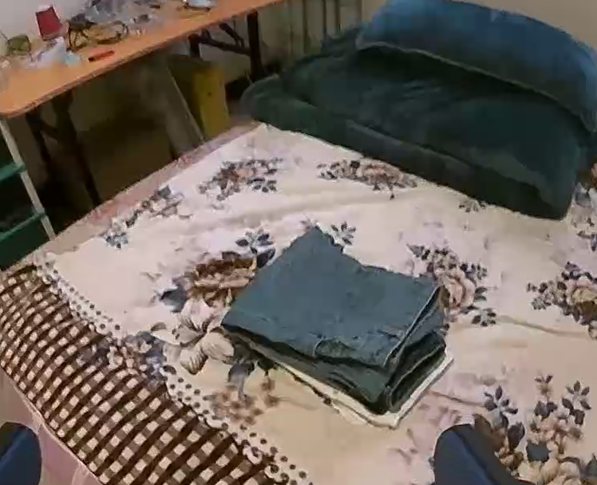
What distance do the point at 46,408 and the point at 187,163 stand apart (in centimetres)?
69.9

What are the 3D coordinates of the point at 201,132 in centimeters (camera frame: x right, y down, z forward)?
(-36.8, -43.0, 185.6)

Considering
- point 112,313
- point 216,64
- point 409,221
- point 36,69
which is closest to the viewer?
point 112,313

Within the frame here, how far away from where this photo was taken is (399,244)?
0.932 m

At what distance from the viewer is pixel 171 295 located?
0.837 metres

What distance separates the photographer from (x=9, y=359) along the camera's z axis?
0.754 metres

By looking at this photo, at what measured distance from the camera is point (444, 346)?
2.272 ft

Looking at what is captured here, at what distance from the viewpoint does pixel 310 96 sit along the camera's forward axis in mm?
1223

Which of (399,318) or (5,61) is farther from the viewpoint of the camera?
(5,61)

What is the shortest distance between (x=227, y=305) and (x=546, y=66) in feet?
3.004

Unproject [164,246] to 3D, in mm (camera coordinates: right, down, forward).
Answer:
(-261, 5, 936)

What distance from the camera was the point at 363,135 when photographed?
3.725 ft

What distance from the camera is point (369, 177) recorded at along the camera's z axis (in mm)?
1078

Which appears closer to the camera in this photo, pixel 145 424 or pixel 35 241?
pixel 145 424

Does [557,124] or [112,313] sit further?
[557,124]

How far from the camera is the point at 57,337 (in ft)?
2.500

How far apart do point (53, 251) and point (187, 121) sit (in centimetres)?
93.2

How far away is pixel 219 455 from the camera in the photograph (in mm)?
616

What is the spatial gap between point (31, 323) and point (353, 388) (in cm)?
57.8

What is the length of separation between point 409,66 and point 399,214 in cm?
41.4

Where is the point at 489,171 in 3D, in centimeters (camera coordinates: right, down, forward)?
(41.5, -15.8, 100.4)

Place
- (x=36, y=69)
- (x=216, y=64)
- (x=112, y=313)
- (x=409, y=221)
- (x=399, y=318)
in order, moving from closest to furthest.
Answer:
(x=399, y=318) → (x=112, y=313) → (x=409, y=221) → (x=36, y=69) → (x=216, y=64)

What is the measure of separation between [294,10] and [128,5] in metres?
0.881
